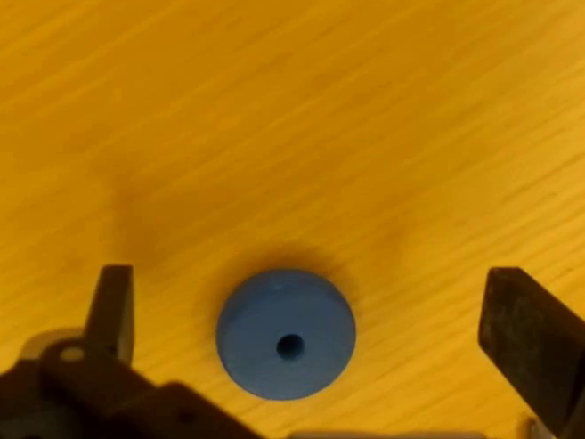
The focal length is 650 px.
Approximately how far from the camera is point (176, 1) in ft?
0.484

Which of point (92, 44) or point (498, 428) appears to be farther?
point (498, 428)

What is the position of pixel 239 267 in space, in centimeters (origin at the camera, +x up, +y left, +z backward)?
(-1.3, 1.5, -17.7)

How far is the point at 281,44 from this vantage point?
157mm

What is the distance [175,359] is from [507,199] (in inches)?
3.96

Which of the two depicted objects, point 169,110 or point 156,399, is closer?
point 156,399

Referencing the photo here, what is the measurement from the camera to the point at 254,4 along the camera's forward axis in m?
0.152

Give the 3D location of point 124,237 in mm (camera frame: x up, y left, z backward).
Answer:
(-5, 44, -166)

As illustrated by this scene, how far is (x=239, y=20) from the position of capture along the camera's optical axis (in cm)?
15.3

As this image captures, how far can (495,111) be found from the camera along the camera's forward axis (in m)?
0.177

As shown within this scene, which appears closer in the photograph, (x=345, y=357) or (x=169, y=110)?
(x=169, y=110)

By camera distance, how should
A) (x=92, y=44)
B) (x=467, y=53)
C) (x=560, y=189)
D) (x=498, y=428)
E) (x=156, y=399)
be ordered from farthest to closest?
(x=498, y=428), (x=560, y=189), (x=467, y=53), (x=92, y=44), (x=156, y=399)

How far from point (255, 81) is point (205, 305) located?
0.063m

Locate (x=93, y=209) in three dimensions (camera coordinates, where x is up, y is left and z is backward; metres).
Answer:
(0.002, 0.051, -0.161)

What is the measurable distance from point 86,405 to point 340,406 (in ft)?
0.381

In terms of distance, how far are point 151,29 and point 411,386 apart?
0.129 metres

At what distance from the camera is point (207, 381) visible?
0.618 feet

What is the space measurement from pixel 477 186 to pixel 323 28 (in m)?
0.061

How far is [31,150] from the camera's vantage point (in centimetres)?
15.2

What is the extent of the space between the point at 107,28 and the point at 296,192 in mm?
63

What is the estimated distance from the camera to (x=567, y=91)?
0.180 metres

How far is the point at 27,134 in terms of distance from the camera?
5.91 inches

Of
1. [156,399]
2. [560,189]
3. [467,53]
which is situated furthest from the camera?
[560,189]
